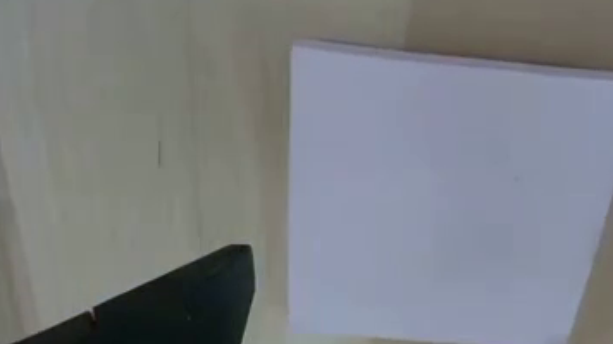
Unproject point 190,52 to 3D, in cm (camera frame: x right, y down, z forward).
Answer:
(-2.5, -2.6, 13.0)

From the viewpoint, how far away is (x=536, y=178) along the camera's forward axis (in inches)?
4.98

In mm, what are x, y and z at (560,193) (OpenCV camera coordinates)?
(61, 5, 127)

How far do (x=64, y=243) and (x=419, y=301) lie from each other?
0.309 feet

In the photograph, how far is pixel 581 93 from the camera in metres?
0.116

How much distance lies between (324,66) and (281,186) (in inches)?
1.29

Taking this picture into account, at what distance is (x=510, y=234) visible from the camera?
0.134 m

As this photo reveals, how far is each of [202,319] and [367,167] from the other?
0.059m

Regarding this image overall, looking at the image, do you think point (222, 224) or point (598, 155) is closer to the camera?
point (598, 155)

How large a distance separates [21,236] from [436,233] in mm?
108

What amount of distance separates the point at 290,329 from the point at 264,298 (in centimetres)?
1.2

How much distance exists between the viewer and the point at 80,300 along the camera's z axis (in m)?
0.165

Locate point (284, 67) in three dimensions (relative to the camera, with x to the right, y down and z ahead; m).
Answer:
(-0.004, -0.023, 0.128)

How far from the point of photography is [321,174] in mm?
137

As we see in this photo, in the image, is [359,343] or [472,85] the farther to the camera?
[359,343]

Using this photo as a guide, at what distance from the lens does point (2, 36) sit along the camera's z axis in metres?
0.136

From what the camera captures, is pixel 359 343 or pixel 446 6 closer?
pixel 446 6

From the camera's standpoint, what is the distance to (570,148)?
121 mm

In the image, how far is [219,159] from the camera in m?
0.140

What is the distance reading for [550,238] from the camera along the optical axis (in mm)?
132

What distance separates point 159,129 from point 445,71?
6.8 centimetres
